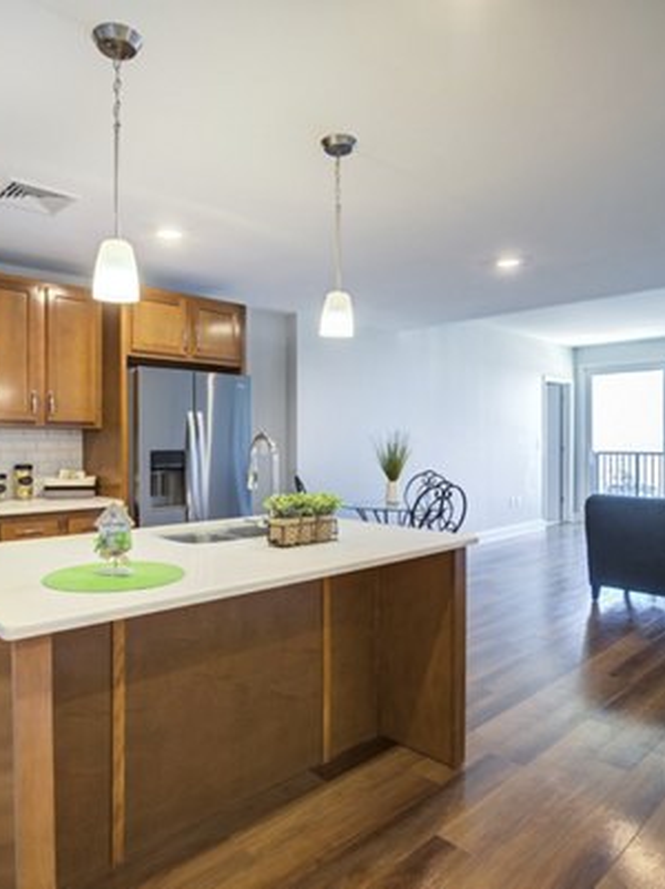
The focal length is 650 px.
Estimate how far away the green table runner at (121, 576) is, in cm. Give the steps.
Endpoints: (42, 581), (183, 573)
True span ≈ 39.5 cm
Span in the image = √((183 − 42)² + (581 − 573)²) = 141 px
Distance = focal length × true span / span in the image = 650 × 39.5 / 141 = 182.1 cm
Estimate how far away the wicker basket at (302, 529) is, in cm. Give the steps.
Endpoints: (267, 533), (338, 529)
True span ≈ 25.6 cm
Span in the image = √((338 − 267)² + (533 − 529)²) = 71 px
Distance = focal length × true span / span in the image = 650 × 25.6 / 71 = 234.4 cm
